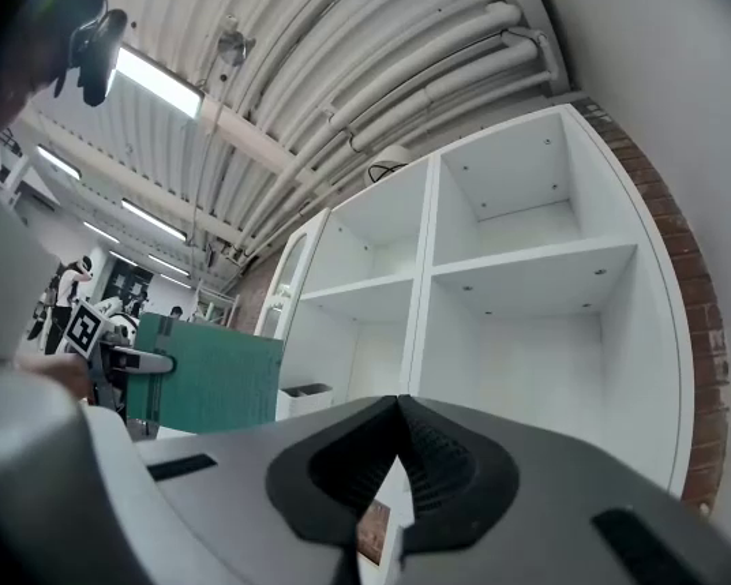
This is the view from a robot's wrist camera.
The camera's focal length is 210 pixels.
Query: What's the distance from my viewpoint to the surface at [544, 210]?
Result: 389 millimetres
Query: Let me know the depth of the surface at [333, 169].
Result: 1228 millimetres
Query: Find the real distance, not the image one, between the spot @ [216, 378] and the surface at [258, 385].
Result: 68 millimetres
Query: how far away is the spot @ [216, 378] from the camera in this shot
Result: 282 millimetres
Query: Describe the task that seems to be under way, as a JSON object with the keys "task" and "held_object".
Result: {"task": "handling a flat green object near a white shelving unit, perhaps to place it there", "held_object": "flat green rectangular object"}
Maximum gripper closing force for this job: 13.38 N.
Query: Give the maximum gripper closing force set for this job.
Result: 13.38 N
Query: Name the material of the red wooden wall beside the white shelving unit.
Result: It's brick, not wood.
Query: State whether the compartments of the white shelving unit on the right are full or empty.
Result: The visible compartments look empty.
